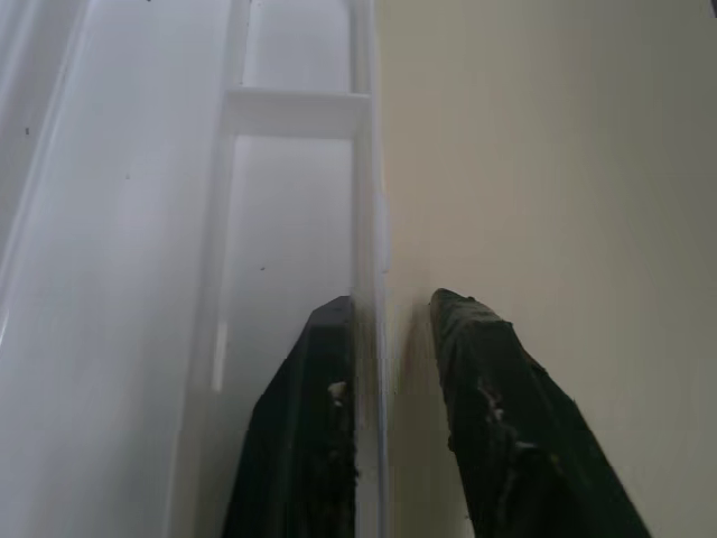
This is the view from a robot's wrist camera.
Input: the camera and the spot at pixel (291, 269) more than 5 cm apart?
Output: yep
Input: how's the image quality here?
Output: a bit soft and dim
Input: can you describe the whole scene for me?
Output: a white plastic tray with divided compartments sits on a plain beige surface. two dark, worn gripper fingers reach in from the bottom, one on each side of the tray's edge. there are a few tiny dark specks in the tray, but it otherwise looks empty.
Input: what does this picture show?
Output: a dark two-fingered gripper straddling the edge of a white divided tray on a beige surface.
